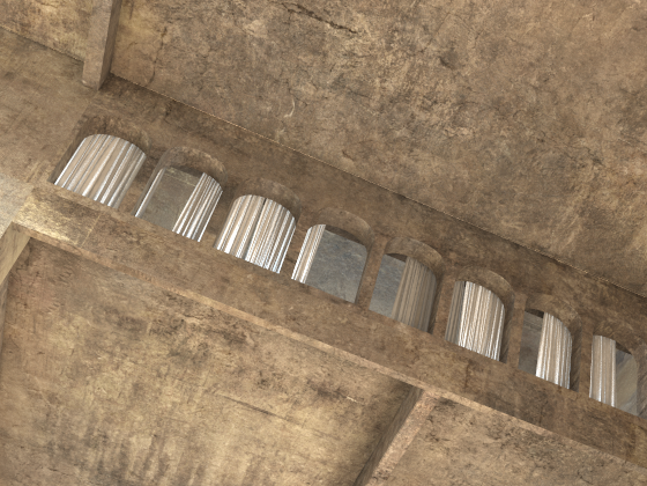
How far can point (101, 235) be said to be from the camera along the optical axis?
10.4 meters

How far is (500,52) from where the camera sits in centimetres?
1103

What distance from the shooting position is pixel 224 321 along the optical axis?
11.2 metres

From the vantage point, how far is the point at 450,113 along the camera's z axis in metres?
11.6

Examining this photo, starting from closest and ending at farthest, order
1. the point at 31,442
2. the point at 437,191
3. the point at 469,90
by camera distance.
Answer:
1. the point at 469,90
2. the point at 437,191
3. the point at 31,442

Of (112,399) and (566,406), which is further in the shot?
(112,399)

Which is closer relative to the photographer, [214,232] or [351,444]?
[214,232]

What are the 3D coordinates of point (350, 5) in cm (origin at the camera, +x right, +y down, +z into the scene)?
(29, -239, 1109)

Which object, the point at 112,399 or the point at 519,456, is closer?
the point at 519,456

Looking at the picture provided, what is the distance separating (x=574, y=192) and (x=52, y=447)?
24.2 ft

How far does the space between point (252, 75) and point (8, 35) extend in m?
2.75

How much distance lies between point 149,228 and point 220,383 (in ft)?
7.16

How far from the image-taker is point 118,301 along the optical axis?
1132cm

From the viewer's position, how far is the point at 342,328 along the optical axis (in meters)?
10.5

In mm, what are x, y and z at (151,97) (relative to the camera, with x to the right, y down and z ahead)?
(-1934, -1594, 12158)

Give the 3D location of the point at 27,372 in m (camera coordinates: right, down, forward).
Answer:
(-3.59, 1.56, 12.42)

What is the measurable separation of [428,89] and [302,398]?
12.1ft

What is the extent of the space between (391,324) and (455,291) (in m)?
1.53

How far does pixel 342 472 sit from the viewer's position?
40.7 ft

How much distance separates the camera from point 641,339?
11.9m

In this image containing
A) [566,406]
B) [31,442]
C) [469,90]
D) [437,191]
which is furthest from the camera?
[31,442]

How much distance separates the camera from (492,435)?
1141 cm

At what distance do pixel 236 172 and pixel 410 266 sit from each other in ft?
7.40
